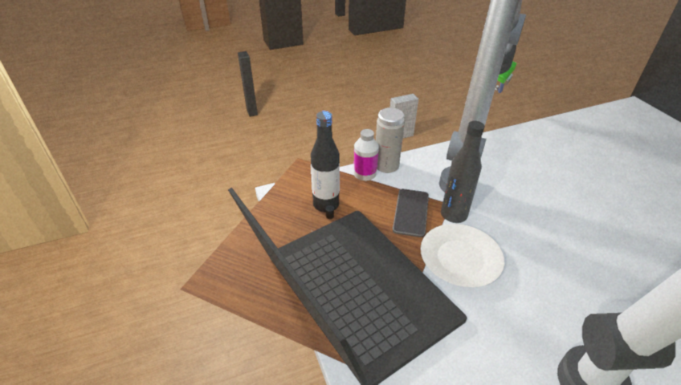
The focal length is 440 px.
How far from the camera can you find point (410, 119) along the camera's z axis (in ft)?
7.626

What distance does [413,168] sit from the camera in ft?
3.559

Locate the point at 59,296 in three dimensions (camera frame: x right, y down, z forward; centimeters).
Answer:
(-104.3, 38.7, 162.1)

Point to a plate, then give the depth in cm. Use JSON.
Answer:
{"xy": [462, 255], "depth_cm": 87.0}

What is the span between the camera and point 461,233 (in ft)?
2.969

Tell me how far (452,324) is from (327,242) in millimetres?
286

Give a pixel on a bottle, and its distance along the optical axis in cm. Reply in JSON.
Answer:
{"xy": [365, 156], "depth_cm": 99.9}

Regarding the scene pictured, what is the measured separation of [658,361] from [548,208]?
45.5cm

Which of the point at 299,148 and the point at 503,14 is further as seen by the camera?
the point at 299,148

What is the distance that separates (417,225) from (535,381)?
359mm

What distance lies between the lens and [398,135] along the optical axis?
994mm

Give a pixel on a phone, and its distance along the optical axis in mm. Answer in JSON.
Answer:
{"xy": [411, 212], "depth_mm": 953}

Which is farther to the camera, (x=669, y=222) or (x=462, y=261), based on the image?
(x=669, y=222)

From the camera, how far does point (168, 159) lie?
224.5 centimetres

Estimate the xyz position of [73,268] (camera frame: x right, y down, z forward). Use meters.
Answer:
(-1.052, 0.299, 1.719)

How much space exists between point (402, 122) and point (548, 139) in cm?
46.4

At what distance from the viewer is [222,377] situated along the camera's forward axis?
1.396 meters

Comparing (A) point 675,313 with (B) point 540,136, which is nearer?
(A) point 675,313

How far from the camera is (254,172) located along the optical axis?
2.171 metres

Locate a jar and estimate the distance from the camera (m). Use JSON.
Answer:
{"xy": [389, 139], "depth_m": 0.994}

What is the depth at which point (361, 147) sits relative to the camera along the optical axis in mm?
993
